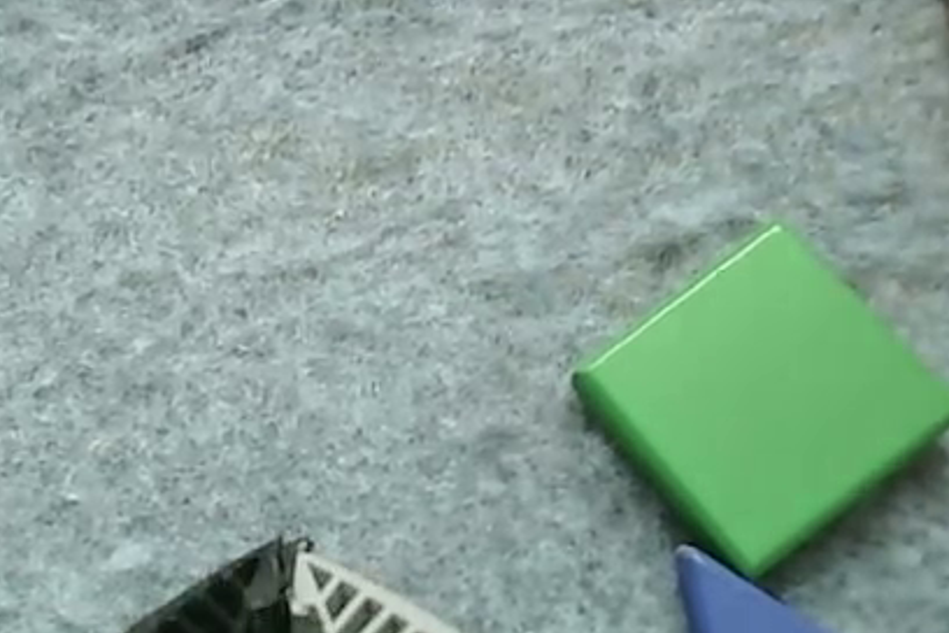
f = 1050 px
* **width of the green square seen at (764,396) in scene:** 36 mm
